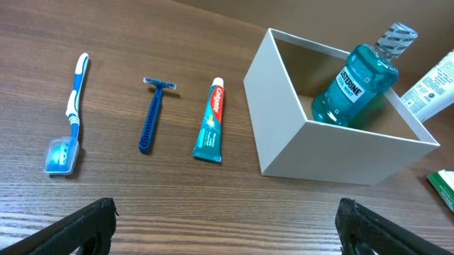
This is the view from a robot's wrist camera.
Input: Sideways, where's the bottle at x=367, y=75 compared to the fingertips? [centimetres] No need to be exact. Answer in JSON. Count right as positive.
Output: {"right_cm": 19}
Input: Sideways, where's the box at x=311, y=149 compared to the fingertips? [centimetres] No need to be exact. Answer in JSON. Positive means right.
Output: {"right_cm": 9}
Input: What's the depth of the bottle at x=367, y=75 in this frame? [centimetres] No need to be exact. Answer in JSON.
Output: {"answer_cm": 31}
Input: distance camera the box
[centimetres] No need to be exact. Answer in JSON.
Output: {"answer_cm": 25}
